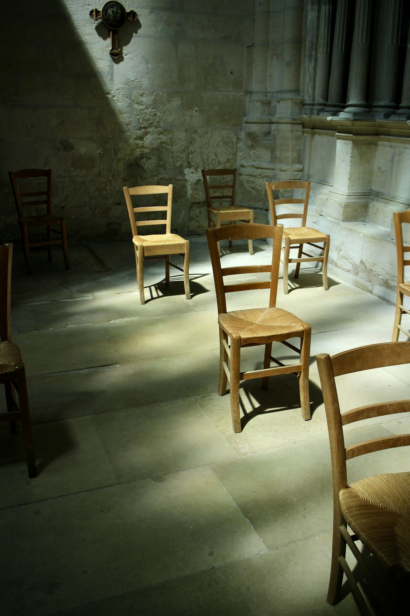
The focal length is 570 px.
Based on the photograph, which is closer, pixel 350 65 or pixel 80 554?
pixel 80 554

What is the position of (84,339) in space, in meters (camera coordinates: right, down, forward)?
(-0.82, 0.21, 3.83)

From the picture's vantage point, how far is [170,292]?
4.77 m

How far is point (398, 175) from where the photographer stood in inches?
194

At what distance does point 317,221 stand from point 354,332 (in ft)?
6.55

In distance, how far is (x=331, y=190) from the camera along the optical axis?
547cm

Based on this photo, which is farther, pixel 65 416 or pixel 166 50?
pixel 166 50

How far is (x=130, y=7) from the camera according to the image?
5.92 meters

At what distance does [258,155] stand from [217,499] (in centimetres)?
516

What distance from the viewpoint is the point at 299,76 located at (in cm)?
622

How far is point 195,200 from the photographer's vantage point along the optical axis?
6844 millimetres

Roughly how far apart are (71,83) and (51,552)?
5.15 metres

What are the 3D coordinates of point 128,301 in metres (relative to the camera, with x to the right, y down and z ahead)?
(-0.62, -0.05, 4.56)

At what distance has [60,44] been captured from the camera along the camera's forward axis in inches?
227

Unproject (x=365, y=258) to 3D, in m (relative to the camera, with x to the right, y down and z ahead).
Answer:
(1.38, -0.43, 4.90)

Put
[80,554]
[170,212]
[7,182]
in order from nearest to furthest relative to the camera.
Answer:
[80,554] → [170,212] → [7,182]

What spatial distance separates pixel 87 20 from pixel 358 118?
2.96 metres

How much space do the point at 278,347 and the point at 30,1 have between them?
14.1 ft

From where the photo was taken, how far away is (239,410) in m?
2.73

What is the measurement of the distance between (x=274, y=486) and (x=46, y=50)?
16.8 ft

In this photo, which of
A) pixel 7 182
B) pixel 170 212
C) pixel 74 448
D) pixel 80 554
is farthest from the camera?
pixel 7 182

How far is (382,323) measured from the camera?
4129 mm

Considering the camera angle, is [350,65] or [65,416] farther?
[350,65]
